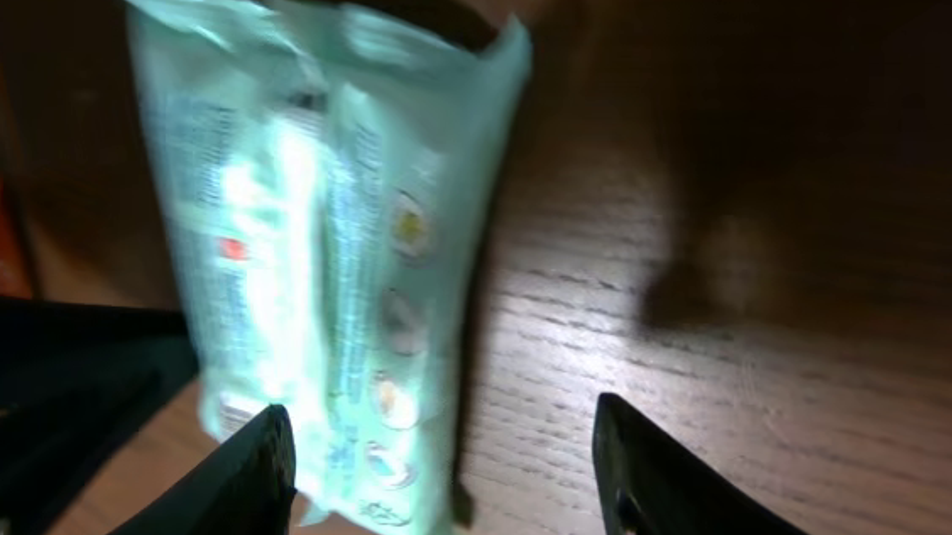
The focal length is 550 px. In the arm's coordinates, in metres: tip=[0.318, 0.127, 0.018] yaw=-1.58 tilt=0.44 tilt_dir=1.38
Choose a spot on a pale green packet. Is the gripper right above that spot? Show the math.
Pale green packet: at (328, 121)
Going straight down, the gripper lands at: (494, 355)
Offset right in the image ≈ -0.023 m
Offset up in the image ≈ 0.053 m
Image right, in the arm's axes = (cos(yaw), sin(yaw)) = (cos(-1.58), sin(-1.58)) = (-0.009, -1.000)
Image up, in the arm's axes = (-sin(yaw), cos(yaw)) = (1.000, -0.009)
Move = offset right · image right + offset up · image up = -0.023 · (-0.009, -1.000) + 0.053 · (1.000, -0.009) = (0.053, 0.023) m
Goal = tip + move = (0.318, 0.127) + (0.053, 0.023) = (0.371, 0.150) m
Length of the move = √(0.053² + 0.023²) = 0.058 m
Lined up (within 0.02 m)? 0.058 ≥ 0.02, so no
